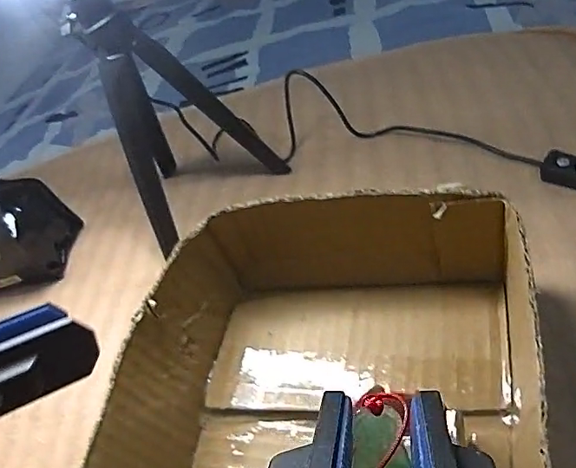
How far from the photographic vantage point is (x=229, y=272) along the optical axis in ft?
1.012

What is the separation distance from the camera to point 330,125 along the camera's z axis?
0.444 metres

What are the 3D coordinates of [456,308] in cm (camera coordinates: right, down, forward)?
(8.6, 3.8, 26.2)

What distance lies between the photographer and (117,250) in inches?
16.53

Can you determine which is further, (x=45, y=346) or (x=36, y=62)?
(x=36, y=62)

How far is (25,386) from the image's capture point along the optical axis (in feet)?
0.432

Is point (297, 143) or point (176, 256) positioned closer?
point (176, 256)

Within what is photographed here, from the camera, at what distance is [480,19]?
53.3 centimetres

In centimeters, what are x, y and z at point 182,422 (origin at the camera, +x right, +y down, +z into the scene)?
(-5.6, 9.3, 25.5)

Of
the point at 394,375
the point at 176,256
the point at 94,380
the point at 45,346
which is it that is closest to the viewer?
the point at 45,346

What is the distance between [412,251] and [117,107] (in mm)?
214

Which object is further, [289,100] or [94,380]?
[289,100]

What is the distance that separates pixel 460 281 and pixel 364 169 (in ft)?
0.459

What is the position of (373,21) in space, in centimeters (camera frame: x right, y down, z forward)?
(9.6, -26.0, 60.9)

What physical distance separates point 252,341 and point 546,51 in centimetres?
37.1

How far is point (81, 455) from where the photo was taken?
286 mm

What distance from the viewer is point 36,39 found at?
1.095 metres

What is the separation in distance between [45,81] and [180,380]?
88.3 centimetres

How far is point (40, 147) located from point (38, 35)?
23.90 inches

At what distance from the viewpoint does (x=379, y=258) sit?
278 millimetres

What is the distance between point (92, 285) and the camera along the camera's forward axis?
398 millimetres

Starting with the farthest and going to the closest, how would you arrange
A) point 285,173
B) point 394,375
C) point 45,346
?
point 285,173 → point 394,375 → point 45,346

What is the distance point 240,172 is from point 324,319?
0.189 m
